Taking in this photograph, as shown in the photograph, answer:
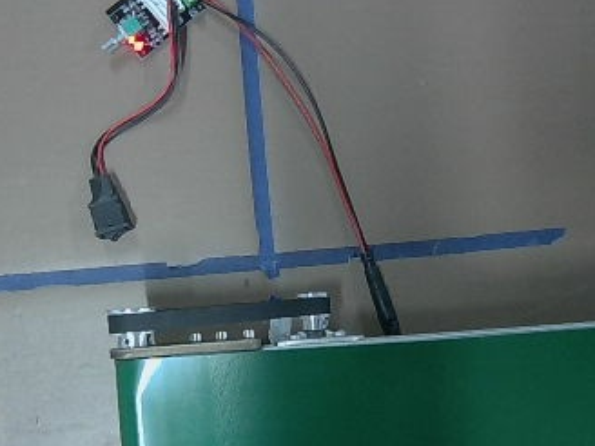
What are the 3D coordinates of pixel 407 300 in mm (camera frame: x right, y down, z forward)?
(69, 48, 524)

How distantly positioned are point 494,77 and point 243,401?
0.841 ft

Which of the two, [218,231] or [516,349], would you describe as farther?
[218,231]

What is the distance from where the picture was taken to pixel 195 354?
44.3 centimetres

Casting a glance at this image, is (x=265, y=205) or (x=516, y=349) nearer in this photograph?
(x=516, y=349)

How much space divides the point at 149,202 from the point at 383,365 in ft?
0.594

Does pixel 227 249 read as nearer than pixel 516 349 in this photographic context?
No

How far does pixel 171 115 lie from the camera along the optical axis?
1.724ft

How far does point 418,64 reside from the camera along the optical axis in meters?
0.533

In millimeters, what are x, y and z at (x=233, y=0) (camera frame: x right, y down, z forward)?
(-40, -136, 531)

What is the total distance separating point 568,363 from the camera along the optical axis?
0.450 metres

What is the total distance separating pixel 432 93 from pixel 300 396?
0.211m

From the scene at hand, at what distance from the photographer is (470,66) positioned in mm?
534

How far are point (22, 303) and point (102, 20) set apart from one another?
0.181m

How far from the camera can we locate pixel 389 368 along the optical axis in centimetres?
44.6

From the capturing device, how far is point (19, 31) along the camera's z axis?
52.5 cm

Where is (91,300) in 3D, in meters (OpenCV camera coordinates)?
(-0.128, 0.048, 0.517)

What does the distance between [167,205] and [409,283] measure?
158 mm

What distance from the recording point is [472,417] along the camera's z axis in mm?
446

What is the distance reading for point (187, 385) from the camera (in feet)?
1.447

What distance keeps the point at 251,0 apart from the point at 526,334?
0.857 feet
